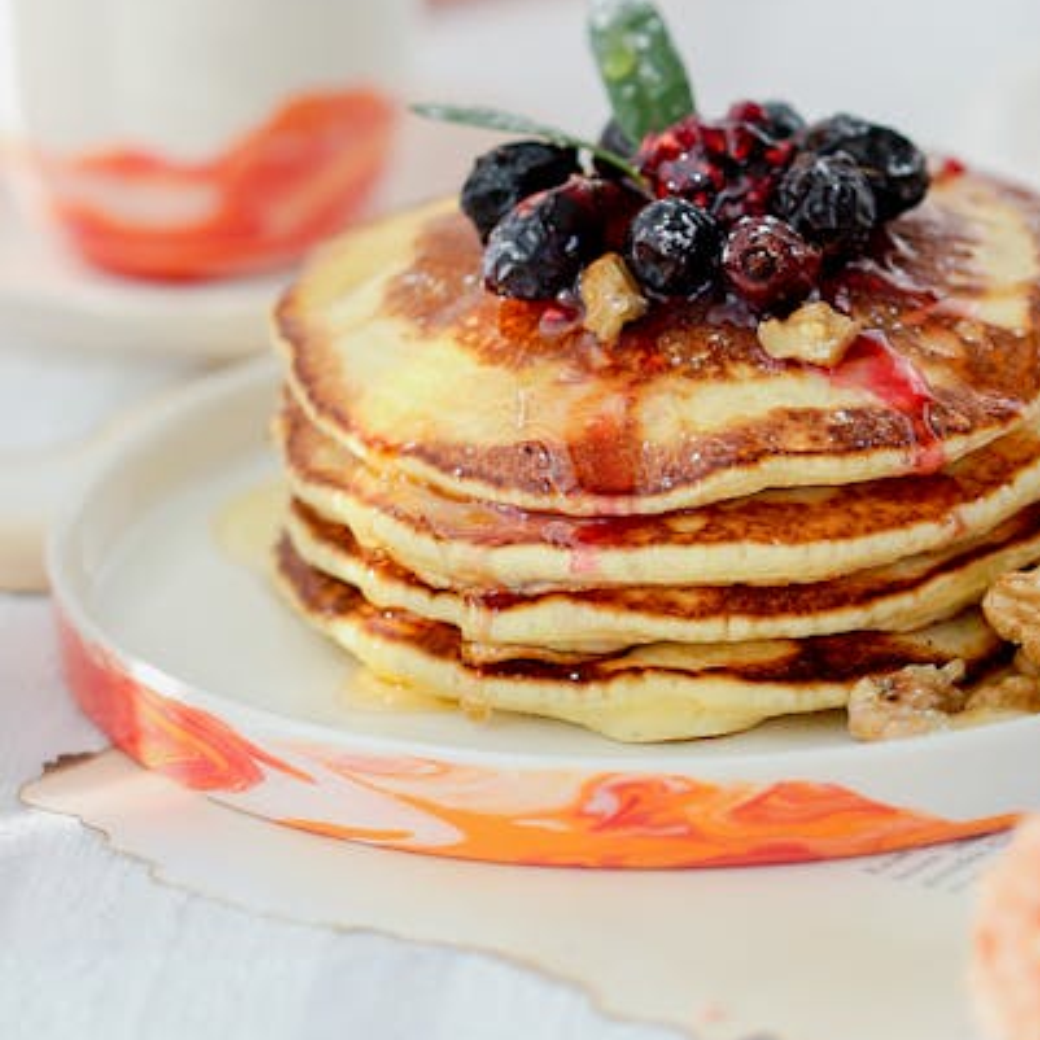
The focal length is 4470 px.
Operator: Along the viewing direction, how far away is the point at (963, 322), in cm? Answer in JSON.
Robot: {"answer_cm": 59.7}
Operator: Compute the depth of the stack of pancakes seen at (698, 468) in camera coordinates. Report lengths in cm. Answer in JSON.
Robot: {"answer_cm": 57.1}
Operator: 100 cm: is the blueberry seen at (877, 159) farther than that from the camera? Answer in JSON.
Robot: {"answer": false}
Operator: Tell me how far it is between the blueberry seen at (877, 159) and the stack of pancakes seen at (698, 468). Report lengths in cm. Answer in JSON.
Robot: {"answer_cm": 6.0}
